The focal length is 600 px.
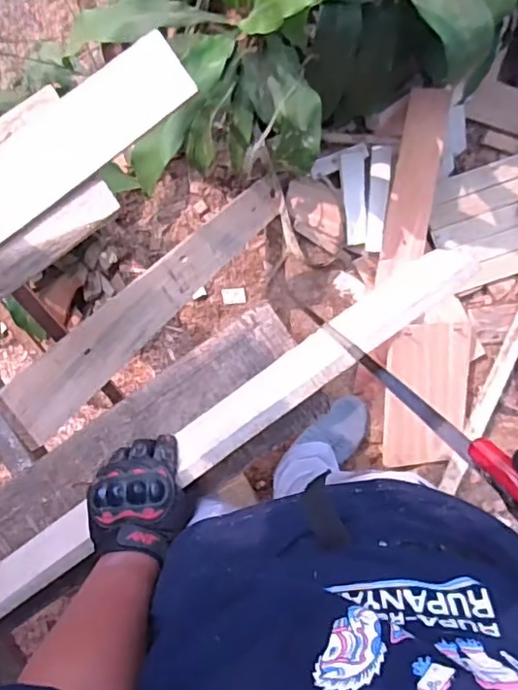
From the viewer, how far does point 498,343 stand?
1.44m

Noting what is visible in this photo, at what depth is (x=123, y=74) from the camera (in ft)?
2.33

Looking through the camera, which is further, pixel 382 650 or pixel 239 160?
pixel 239 160

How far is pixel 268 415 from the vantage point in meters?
0.64

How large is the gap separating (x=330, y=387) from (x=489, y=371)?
1.201ft

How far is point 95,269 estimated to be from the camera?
139.9 centimetres

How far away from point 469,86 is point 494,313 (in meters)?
0.49

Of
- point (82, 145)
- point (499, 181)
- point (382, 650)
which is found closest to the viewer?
point (382, 650)

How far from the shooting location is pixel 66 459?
69.2 centimetres

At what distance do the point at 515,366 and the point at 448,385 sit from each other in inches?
7.00

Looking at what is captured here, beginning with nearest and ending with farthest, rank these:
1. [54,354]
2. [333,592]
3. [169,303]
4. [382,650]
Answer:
[382,650]
[333,592]
[54,354]
[169,303]

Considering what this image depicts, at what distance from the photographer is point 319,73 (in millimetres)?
1079

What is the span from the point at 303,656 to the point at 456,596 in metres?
0.10

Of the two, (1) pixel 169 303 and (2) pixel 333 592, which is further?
(1) pixel 169 303

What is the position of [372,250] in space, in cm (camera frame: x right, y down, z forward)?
(24.9, -20.5, 139.1)

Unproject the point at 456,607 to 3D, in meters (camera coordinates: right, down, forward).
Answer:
(0.107, 0.144, 0.323)

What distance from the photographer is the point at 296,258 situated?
55.03 inches

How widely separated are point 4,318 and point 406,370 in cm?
87.7

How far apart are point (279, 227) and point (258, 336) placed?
0.72 m

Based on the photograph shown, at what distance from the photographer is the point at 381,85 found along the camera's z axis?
1.25 metres

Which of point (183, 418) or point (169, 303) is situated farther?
point (169, 303)

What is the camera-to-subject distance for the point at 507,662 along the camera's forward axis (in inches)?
11.25

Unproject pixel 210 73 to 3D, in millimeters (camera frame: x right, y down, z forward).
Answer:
(-77, -413, 961)
